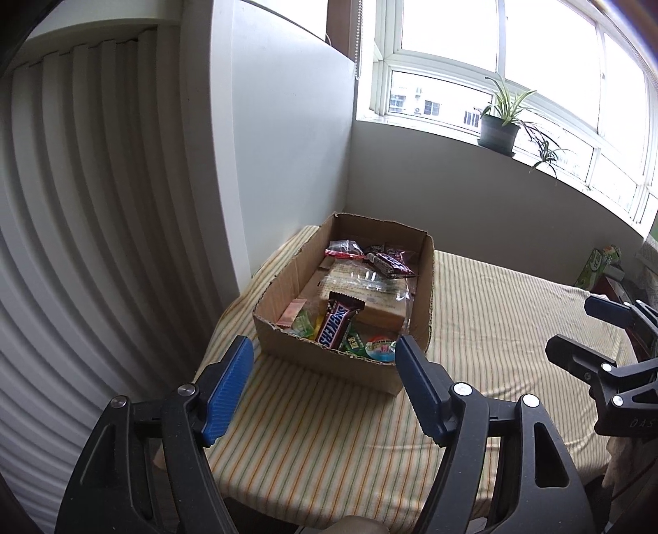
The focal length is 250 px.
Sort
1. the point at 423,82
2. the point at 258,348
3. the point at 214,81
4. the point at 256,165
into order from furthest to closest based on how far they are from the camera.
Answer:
the point at 423,82 > the point at 256,165 > the point at 258,348 > the point at 214,81

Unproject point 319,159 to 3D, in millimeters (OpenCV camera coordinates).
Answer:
(-11, -244, 511)

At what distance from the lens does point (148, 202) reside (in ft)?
0.85

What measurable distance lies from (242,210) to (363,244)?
0.710 feet

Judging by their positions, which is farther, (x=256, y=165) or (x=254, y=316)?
(x=256, y=165)

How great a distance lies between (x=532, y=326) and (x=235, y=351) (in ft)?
1.41

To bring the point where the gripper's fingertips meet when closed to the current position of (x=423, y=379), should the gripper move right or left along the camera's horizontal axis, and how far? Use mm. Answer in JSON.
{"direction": "right", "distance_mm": 35}

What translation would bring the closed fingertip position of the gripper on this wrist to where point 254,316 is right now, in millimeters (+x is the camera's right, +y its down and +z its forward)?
(-65, 7, 99)

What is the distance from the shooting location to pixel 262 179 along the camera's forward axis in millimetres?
314

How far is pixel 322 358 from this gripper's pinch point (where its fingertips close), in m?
0.10

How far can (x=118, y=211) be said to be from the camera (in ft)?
0.73

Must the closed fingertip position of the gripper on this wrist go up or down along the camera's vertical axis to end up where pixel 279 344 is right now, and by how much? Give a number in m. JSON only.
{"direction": "down", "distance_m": 0.035}

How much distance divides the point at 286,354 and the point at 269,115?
0.29 meters

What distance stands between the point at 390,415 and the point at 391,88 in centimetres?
158.0

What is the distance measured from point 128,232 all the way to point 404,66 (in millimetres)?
1526

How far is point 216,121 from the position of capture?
0.18 m

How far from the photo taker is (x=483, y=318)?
0.32 meters

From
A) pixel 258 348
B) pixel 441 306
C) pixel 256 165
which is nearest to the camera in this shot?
pixel 258 348

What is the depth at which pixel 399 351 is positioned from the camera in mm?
102

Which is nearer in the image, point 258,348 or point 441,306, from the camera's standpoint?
point 258,348

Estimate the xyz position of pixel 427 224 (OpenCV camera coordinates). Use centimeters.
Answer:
(36.3, -17.1, 82.9)

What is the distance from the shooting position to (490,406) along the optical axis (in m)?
0.06

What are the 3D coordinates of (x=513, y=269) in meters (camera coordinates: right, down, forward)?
(0.751, -0.013, 0.799)

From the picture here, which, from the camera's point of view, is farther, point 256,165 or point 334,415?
point 256,165

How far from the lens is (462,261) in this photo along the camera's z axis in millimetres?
424

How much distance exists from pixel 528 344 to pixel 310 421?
1.064ft

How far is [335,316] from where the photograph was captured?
0.26 metres
